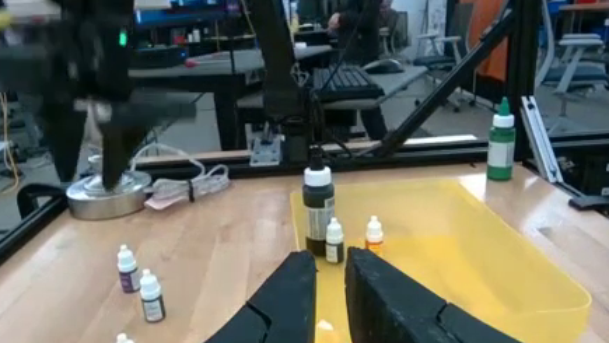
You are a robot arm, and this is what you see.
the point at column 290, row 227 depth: 22.6 in
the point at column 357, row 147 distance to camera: 32.3 in
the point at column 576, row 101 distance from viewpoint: 149.7 in
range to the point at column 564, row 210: 22.8 in
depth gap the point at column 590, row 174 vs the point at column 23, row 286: 11.3 in
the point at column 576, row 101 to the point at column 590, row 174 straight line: 140.1 in
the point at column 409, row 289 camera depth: 3.2 in
